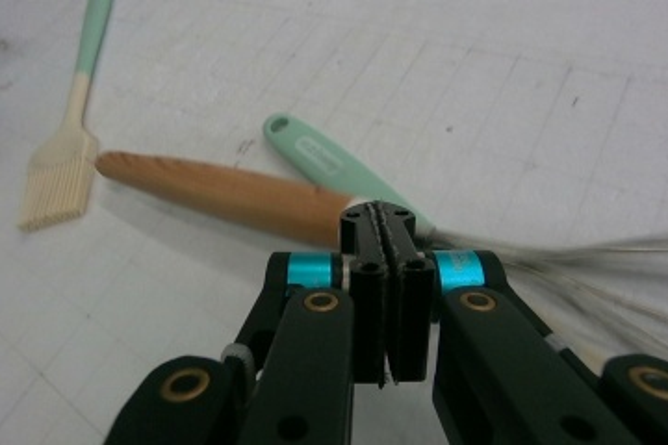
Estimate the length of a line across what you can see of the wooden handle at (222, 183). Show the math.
Physical size ~ 1.8 cm
Edge pixels: (215, 213), (227, 167)
Apparent size = sqrt((227 - 215)**2 + (213 - 167)**2) = 48 px
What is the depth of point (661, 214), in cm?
11.6
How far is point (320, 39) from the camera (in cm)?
19.3
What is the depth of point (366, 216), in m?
0.097
